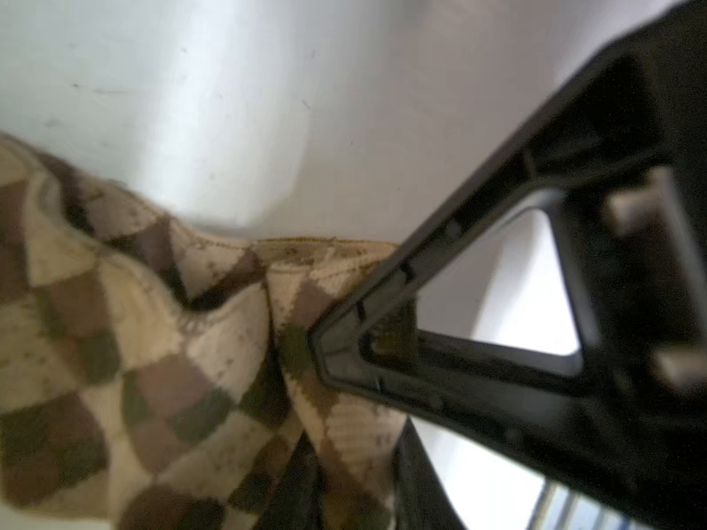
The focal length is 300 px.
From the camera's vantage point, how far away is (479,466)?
137 millimetres

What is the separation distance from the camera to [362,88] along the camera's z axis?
0.097m

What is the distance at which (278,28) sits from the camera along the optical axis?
0.088 meters

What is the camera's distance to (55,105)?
0.259ft

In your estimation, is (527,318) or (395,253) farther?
(527,318)

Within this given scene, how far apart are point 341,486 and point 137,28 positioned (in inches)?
4.88

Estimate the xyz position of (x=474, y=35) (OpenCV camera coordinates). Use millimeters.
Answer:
(43, -75, 103)

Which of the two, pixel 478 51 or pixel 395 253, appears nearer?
pixel 395 253

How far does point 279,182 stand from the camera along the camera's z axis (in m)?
0.095

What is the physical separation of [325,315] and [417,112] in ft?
0.239

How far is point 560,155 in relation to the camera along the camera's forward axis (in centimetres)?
4.2

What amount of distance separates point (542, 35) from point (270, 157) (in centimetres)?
11.0

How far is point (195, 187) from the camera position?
0.295ft

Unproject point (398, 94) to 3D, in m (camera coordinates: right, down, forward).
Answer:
(0.015, -0.054, 0.100)

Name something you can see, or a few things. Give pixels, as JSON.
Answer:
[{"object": "tan argyle sock", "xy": [121, 343]}]

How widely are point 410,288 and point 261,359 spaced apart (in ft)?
0.157

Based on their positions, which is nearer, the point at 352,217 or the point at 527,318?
the point at 352,217

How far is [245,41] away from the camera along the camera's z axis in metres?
0.086
